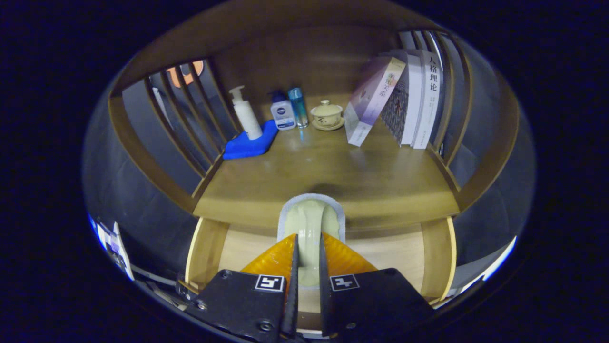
Identify the one closer to the camera: the open drawer @ (380, 252) or the books @ (404, 95).
The books
Identify the one closer to the camera: point (340, 153) or the pale green spoon @ (309, 229).
The pale green spoon @ (309, 229)
Identify the one closer to the camera: point (298, 145) or point (346, 187).
Point (346, 187)
Identify the one closer to the camera: point (343, 120) or point (295, 168).
Point (295, 168)
Identify the one closer to the camera: the table @ (333, 176) or point (279, 273).
Point (279, 273)
From the viewpoint of this shot, is point (283, 167) under 20 centimeters away?
No
